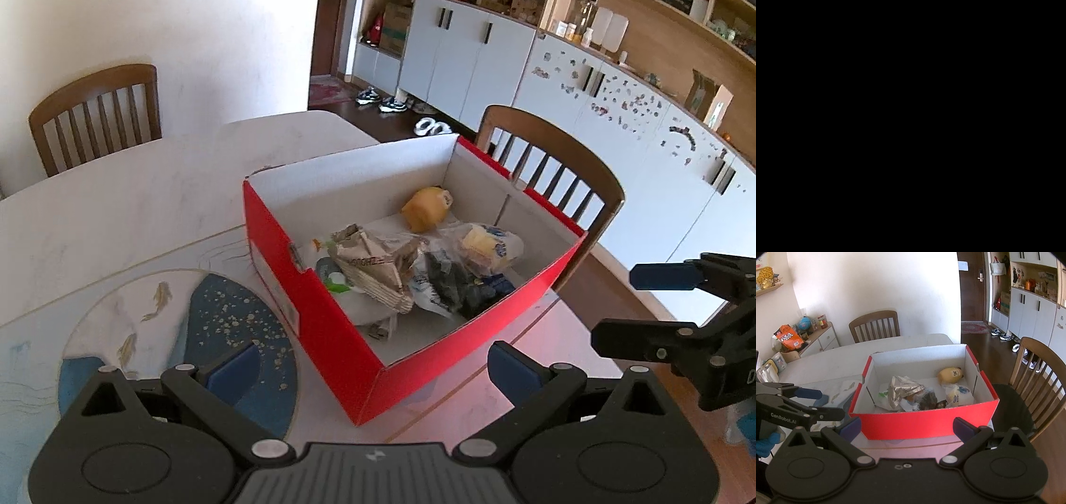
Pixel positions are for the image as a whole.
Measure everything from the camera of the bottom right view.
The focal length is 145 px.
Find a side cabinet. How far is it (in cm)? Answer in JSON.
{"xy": [820, 341], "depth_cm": 107.7}
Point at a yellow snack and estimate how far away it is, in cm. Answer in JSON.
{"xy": [959, 395], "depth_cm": 30.2}
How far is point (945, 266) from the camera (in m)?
0.91
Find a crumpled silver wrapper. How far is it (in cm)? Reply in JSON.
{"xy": [903, 391], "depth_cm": 32.7}
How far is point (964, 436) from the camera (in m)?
0.10
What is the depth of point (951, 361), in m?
0.41
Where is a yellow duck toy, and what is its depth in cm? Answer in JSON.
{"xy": [951, 375], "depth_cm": 38.1}
